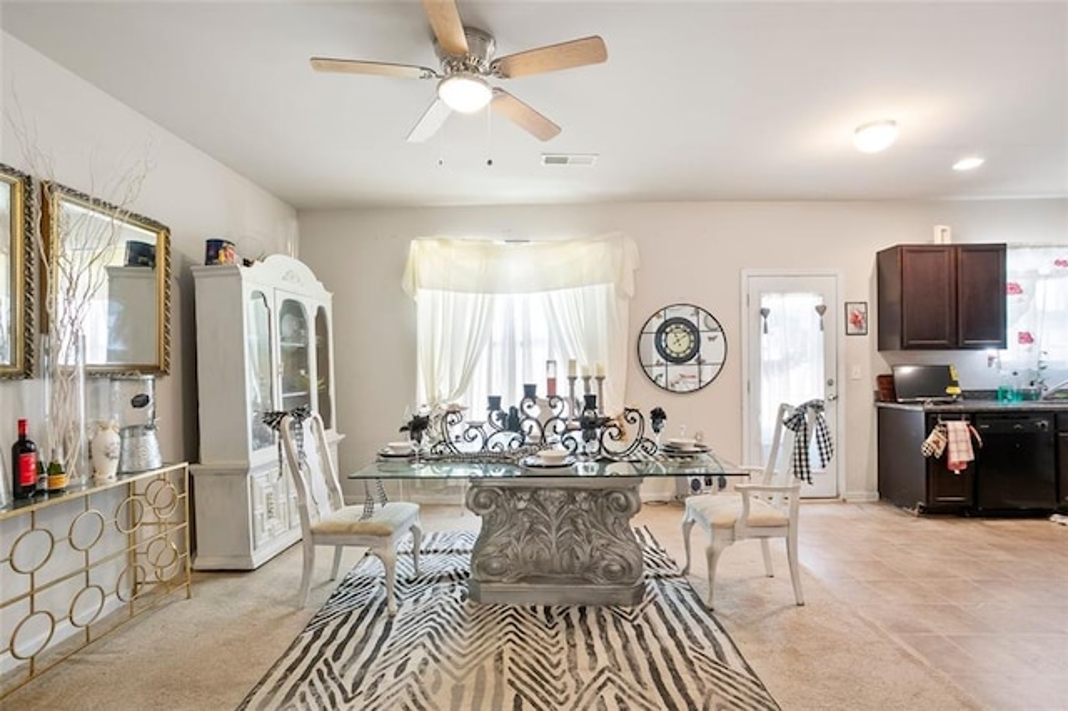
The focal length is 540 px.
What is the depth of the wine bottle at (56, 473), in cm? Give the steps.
Edge pixels: (57, 448), (57, 492)
True size ≈ 17.9 cm
Size in the image = 492 - 448 = 44 px
Distance from the camera = focal length * true size / size in the image = 540 * 17.9 / 44 = 219.7 cm
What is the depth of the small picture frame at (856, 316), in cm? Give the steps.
Edge pixels: (856, 301), (856, 336)
True size ≈ 30.5 cm
Size in the image = 336 - 301 = 35 px
Distance from the camera = focal length * true size / size in the image = 540 * 30.5 / 35 = 470.6 cm
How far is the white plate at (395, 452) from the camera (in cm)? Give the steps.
Edge pixels: (378, 453), (416, 452)
True size ≈ 20.4 cm
Size in the image = sqrt((416 - 378)^2 + (453 - 452)^2) = 38 px
Distance from the camera = focal length * true size / size in the image = 540 * 20.4 / 38 = 289.9 cm
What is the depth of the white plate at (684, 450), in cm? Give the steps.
Edge pixels: (660, 448), (709, 450)
True size ≈ 25.5 cm
Size in the image = sqrt((709 - 660)^2 + (450 - 448)^2) = 49 px
Distance from the camera = focal length * true size / size in the image = 540 * 25.5 / 49 = 281.0 cm
